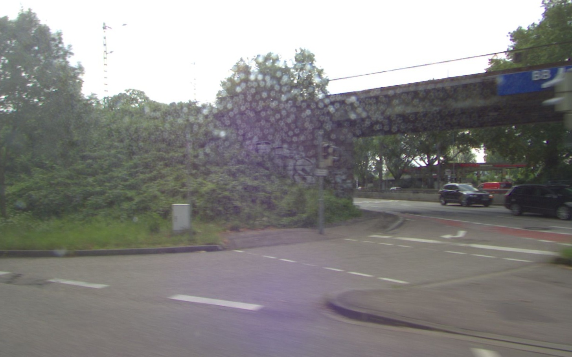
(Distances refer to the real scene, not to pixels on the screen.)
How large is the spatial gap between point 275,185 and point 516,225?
35.6 ft

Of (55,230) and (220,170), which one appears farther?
(220,170)

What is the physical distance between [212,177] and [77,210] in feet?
19.9

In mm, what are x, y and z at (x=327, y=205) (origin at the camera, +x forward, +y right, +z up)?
(18576, 1931, -1271)

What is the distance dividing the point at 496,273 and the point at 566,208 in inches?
480

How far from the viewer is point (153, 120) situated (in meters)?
25.2

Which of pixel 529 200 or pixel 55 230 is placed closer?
pixel 55 230

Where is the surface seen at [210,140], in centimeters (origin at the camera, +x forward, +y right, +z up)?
(2250, -448, 213)

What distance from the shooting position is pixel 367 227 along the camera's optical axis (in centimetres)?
1598

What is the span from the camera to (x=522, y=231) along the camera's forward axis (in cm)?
1484

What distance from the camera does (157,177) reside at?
18.6m

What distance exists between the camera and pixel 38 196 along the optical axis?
16996 mm

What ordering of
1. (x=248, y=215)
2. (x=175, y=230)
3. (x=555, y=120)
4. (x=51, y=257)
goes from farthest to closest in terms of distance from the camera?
(x=248, y=215)
(x=175, y=230)
(x=51, y=257)
(x=555, y=120)

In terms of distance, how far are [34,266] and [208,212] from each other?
8026 mm

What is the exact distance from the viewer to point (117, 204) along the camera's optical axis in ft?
51.5

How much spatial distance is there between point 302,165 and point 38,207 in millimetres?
14020

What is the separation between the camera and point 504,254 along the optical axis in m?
9.50

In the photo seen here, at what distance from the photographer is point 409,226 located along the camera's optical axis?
16740 mm

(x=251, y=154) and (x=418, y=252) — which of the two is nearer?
(x=418, y=252)

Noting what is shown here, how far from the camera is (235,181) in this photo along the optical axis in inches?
702

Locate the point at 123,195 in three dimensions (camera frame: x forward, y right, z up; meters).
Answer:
(16.84, -7.32, -0.75)

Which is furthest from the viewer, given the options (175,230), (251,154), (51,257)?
(251,154)

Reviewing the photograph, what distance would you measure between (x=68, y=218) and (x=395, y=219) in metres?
15.6
